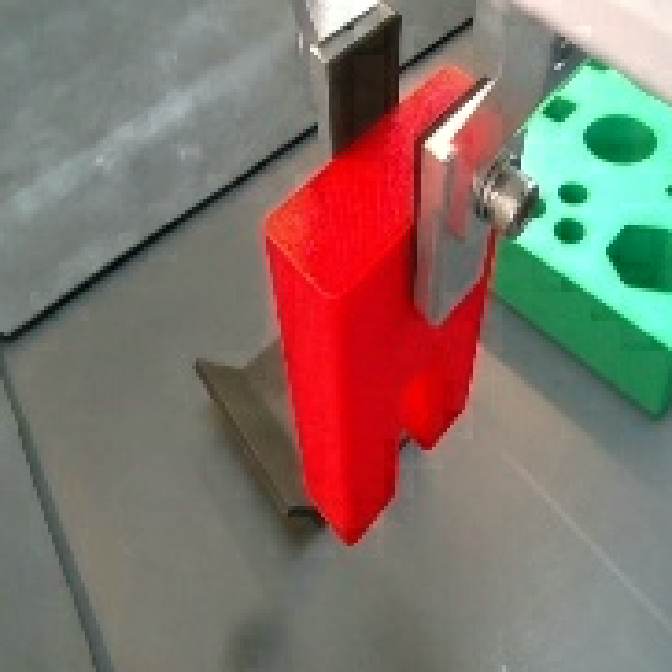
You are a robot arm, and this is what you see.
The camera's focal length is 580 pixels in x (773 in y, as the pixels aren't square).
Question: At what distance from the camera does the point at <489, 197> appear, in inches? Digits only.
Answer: 4.4

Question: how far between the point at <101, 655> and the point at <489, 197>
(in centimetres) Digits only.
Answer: 33.0

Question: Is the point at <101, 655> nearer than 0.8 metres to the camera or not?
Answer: yes

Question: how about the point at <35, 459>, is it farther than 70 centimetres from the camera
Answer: no

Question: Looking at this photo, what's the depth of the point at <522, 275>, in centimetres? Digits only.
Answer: 40.0

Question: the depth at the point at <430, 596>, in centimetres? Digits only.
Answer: 32.4

